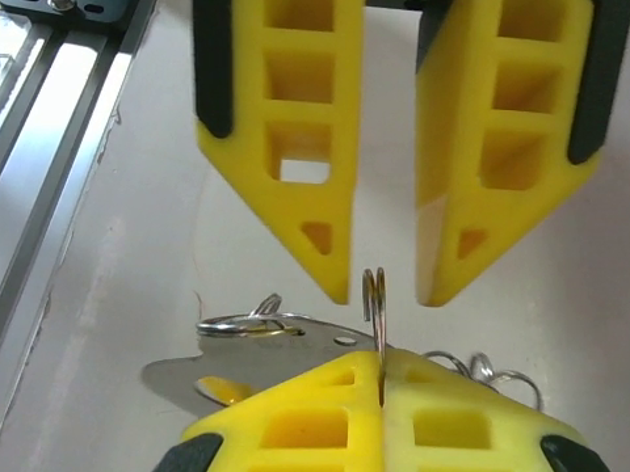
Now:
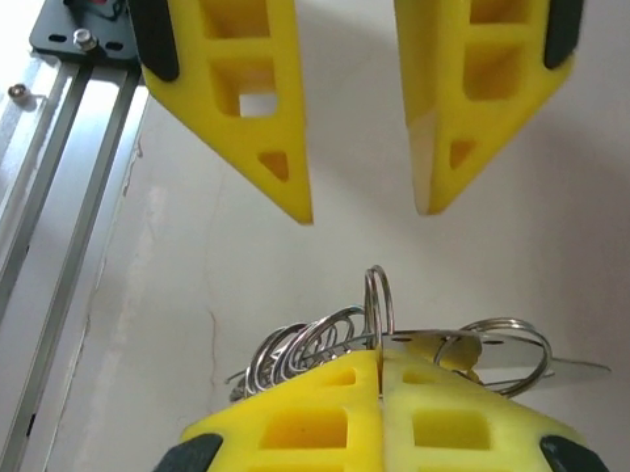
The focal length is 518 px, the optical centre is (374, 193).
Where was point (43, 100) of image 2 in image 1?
[9, 60]
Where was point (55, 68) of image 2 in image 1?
[25, 29]
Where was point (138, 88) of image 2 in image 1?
[119, 55]
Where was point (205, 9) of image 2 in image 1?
moved
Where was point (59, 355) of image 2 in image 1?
[10, 340]
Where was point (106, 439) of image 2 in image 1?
[64, 441]
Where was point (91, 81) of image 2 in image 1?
[65, 45]
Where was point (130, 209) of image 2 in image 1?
[105, 178]
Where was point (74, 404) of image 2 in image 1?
[25, 398]
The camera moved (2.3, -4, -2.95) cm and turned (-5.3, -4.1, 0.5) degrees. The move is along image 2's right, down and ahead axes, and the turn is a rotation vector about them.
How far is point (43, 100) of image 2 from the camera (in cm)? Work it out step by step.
Same point in image 1: (9, 60)
Lens distortion: small
Corrected for the turn = (9, 60) rotated by (5.3, 4.1, -0.5) degrees = (52, 18)
Disparity in y = 18 − 100 = -82 px
Pixels from centre = 18 − 193 = -175 px
Depth = (focal length × move down − pixels from centre × move ahead) ÷ disparity = (518 × (-4) − (-175) × (-2.95)) ÷ (-82) = (-2072 − 516.25) ÷ (-82) = -2588.25 ÷ (-82) = 31.6 cm
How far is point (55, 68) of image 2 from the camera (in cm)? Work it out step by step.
Same point in image 1: (25, 29)
Lens distortion: small
Corrected for the turn = (25, 29) rotated by (5.3, 4.1, -0.5) degrees = (65, -14)
Disparity in y = -14 − 68 = -82 px
Pixels from centre = -14 − 193 = -207 px
Depth = (focal length × move down − pixels from centre × move ahead) ÷ disparity = (518 × (-4) − (-207) × (-2.95)) ÷ (-82) = (-2072 − 610.65) ÷ (-82) = -2682.65 ÷ (-82) = 32.7 cm
